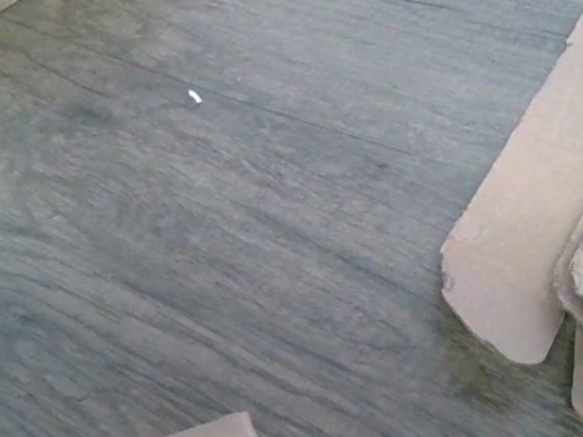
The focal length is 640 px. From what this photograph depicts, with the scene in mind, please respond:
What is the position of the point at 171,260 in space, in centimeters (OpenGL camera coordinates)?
(-5.7, -2.0, -30.0)

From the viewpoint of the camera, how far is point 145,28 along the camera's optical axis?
438 mm

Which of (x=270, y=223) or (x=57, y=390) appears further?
(x=270, y=223)

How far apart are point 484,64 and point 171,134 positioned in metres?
0.187

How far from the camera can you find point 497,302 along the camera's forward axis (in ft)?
0.849

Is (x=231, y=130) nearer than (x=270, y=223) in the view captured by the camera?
No

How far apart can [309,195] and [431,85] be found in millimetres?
109

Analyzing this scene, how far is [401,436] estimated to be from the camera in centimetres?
23.5

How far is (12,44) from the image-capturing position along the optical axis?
1.431ft

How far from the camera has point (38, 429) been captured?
245 mm

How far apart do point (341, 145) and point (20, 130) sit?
7.46 inches

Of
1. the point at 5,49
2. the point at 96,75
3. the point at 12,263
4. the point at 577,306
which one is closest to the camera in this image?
the point at 577,306

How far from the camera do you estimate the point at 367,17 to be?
1.401 ft

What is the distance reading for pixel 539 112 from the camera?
0.348 meters

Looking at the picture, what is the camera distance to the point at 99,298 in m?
0.288

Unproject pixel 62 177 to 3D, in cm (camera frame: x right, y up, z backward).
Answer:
(-12.5, 2.2, -34.5)

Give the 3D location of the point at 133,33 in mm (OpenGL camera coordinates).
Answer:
(-106, 123, -434)

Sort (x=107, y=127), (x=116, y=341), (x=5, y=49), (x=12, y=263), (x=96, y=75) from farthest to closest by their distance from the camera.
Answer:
(x=5, y=49) → (x=96, y=75) → (x=107, y=127) → (x=12, y=263) → (x=116, y=341)

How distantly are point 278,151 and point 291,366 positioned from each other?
0.430ft

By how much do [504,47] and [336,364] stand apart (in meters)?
0.238

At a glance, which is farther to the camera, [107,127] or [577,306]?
[107,127]

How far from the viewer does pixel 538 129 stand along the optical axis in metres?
0.339
